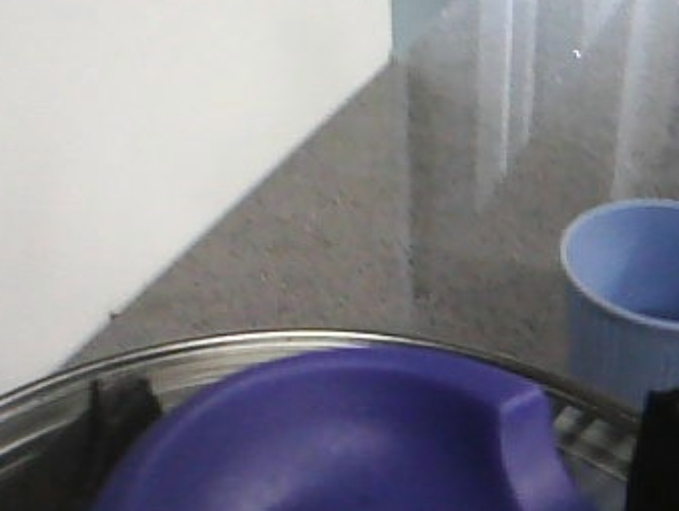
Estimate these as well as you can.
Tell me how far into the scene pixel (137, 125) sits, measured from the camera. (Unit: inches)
20.0 in
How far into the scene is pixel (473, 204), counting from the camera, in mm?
600 mm
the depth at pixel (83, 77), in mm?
461 mm
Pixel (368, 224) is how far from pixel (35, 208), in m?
0.199 m
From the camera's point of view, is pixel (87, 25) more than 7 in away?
yes
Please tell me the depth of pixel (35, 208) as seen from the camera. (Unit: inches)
17.9 in
